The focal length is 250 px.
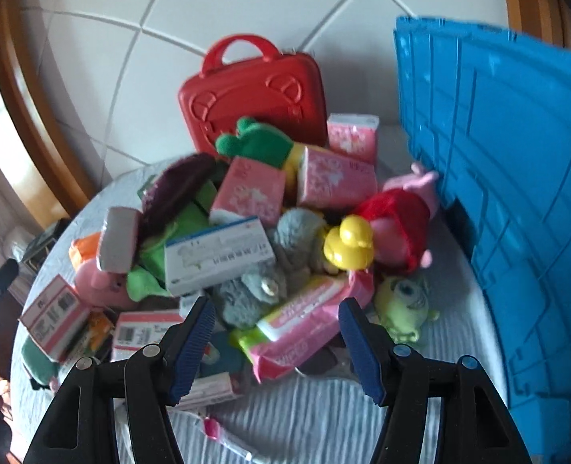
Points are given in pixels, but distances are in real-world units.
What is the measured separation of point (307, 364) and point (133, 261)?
0.252 m

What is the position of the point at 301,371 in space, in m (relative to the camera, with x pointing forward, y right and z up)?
(0.233, 0.019, -0.148)

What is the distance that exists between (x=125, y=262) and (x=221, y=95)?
340mm

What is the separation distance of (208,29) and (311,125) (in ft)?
1.212

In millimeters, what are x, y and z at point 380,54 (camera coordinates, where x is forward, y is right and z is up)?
(466, 242, 444)

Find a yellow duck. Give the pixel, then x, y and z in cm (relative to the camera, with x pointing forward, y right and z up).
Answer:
[350, 247], at (23.6, 6.3, -1.5)

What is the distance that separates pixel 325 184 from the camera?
0.330 m

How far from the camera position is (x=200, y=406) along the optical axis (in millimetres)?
213

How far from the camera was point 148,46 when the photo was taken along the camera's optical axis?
434 millimetres

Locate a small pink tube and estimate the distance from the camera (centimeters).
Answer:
[222, 431], 19.4 centimeters

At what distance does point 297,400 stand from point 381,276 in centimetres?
16.8

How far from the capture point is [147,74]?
0.494 meters

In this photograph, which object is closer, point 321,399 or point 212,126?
point 321,399

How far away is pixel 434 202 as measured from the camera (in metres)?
0.293

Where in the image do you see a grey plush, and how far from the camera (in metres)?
(250, 295), 0.246 metres

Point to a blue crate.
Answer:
(502,204)

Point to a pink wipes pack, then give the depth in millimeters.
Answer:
(302, 323), 210 millimeters

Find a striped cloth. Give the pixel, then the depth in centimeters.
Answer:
(322, 423), 20.2 centimeters

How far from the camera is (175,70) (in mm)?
499

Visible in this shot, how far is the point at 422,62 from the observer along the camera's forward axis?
0.217m

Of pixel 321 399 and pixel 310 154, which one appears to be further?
pixel 310 154

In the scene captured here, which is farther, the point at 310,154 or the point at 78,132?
the point at 78,132

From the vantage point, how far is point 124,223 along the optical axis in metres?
0.287
